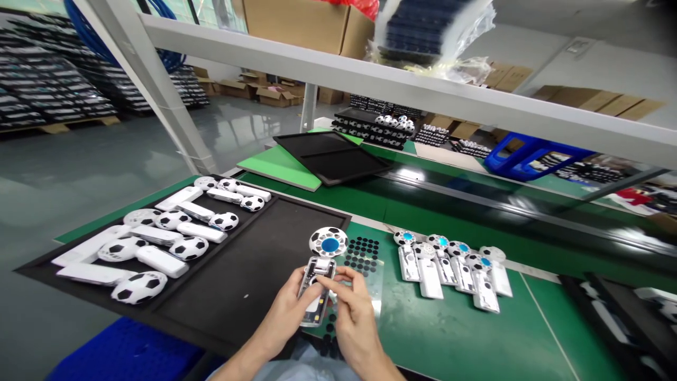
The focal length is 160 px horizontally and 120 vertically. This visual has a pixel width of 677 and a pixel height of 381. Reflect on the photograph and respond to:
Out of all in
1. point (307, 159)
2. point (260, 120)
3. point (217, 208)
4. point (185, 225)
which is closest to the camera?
point (185, 225)

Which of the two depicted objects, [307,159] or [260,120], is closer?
[307,159]

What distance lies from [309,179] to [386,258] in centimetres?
45.3

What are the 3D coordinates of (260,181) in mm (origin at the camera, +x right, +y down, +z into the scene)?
(-345, -31, 680)

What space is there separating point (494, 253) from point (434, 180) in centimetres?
89.6

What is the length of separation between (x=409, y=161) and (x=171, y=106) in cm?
124.9

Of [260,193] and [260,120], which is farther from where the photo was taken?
[260,120]

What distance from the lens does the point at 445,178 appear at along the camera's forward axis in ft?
4.095

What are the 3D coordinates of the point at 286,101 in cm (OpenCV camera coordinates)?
(-115.1, -227.0, 329.5)

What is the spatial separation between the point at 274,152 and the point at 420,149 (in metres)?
1.089

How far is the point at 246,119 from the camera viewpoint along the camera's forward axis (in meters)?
4.413

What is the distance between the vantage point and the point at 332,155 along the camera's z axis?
799 millimetres

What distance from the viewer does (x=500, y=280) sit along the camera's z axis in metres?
0.471

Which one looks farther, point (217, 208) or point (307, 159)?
point (307, 159)

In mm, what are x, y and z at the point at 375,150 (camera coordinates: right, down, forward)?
(235, -361, 1220)

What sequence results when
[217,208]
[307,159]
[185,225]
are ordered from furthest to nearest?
[307,159]
[217,208]
[185,225]

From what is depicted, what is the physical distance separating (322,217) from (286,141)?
56.1 cm

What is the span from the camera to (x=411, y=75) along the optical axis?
0.259m

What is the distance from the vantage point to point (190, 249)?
0.357 m

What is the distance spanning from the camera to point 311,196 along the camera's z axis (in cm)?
64.7

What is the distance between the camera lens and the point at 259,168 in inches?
26.70

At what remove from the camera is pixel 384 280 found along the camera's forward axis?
16.99 inches

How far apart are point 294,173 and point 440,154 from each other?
3.848ft
